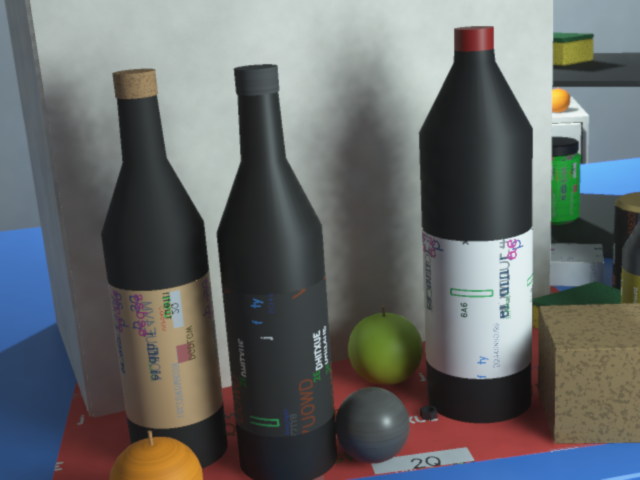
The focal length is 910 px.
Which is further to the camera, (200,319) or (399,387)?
(399,387)

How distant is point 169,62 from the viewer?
0.741 m

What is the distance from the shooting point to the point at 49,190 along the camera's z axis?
0.786m

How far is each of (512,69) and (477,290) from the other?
0.261m

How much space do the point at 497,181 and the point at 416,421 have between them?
0.212m

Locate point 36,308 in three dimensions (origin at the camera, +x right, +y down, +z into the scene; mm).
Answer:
(-331, 80, 1065)

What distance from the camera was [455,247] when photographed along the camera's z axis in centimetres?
70.2

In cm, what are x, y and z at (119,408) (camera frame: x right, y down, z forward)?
(-17.6, 14.8, 80.0)

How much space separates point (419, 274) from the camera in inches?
34.74

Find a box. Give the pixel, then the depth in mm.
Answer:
[576,264], 1011 mm

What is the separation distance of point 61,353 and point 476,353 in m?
0.443

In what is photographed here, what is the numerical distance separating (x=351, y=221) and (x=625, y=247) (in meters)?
0.241

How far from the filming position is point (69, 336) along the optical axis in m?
0.861

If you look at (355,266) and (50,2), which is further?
(355,266)

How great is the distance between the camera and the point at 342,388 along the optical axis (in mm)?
817

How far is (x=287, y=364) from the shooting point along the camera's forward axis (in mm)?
645

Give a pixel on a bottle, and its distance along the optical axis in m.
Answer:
[275, 299], 0.629 m

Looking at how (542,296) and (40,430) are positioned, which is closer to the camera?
(40,430)

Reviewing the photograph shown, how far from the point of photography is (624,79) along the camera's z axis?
1044 millimetres
